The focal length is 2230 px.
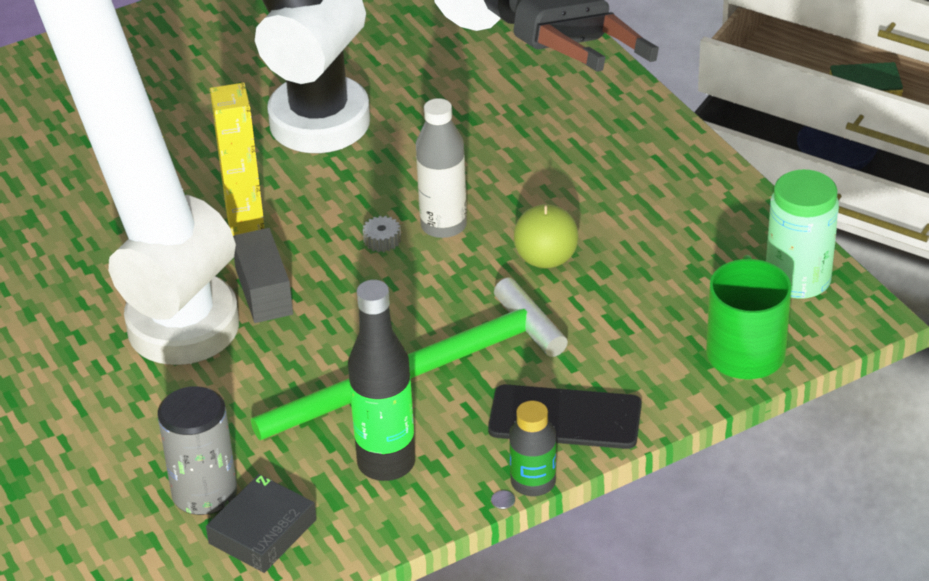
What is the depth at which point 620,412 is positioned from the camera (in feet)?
7.53

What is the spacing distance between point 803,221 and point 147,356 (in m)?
0.71

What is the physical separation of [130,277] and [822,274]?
2.430 ft

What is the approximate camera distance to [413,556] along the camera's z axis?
2169mm

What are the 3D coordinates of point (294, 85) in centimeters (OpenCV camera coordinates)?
(-20.0, -24.1, 261.7)

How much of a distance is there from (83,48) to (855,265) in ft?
2.89

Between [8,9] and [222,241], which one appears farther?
[8,9]

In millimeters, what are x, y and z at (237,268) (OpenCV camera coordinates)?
(-252, -25, 2470)

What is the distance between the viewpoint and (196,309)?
236.9 centimetres

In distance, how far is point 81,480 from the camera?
7.414 feet

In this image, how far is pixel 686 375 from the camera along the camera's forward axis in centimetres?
234.4

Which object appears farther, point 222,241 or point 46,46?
point 46,46

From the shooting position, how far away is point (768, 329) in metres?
2.29

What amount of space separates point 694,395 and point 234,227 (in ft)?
1.86

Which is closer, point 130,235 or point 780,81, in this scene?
point 130,235

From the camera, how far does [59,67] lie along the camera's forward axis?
2.79 meters

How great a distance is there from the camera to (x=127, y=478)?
225.9 centimetres
